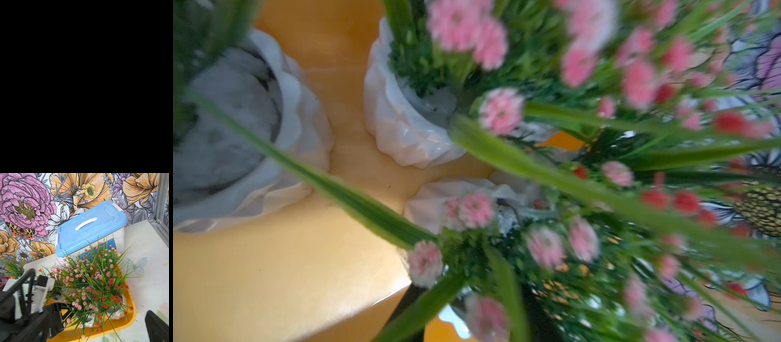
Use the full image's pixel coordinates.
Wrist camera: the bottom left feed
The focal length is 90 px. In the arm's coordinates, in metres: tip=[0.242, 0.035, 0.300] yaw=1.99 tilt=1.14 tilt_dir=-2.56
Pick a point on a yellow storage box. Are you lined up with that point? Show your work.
Yellow storage box: pixel (131, 318)
Spot straight below the gripper: (127, 332)
Offset right in the image ≈ 0.023 m
Offset up in the image ≈ 0.026 m
Image right, in the arm's axes = (cos(yaw), sin(yaw)) = (cos(1.99), sin(1.99)) = (-0.407, 0.913)
Image up, in the arm's axes = (-sin(yaw), cos(yaw)) = (-0.913, -0.407)
Move = offset right × image right + offset up × image up = 0.023 × (-0.407, 0.913) + 0.026 × (-0.913, -0.407) = (-0.033, 0.010) m
Target = tip + move = (0.242, 0.035) + (-0.033, 0.010) = (0.209, 0.045) m
Distance to move = √((-0.033)² + 0.010²) = 0.034 m
Lined up (within 0.02 m)? 0.034 ≥ 0.02, so no
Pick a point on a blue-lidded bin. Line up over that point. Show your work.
Blue-lidded bin: pixel (89, 226)
Spot straight below the gripper: (127, 332)
Offset right in the image ≈ -0.074 m
Offset up in the image ≈ 0.328 m
Image right, in the arm's axes = (cos(yaw), sin(yaw)) = (cos(1.99), sin(1.99)) = (-0.407, 0.913)
Image up, in the arm's axes = (-sin(yaw), cos(yaw)) = (-0.913, -0.407)
Move = offset right × image right + offset up × image up = -0.074 × (-0.407, 0.913) + 0.328 × (-0.913, -0.407) = (-0.269, -0.201) m
Target = tip + move = (0.242, 0.035) + (-0.269, -0.201) = (-0.027, -0.166) m
Distance to move = √((-0.269)² + (-0.201)²) = 0.336 m
Lined up before moving (within 0.02 m)? 0.336 ≥ 0.02, so no
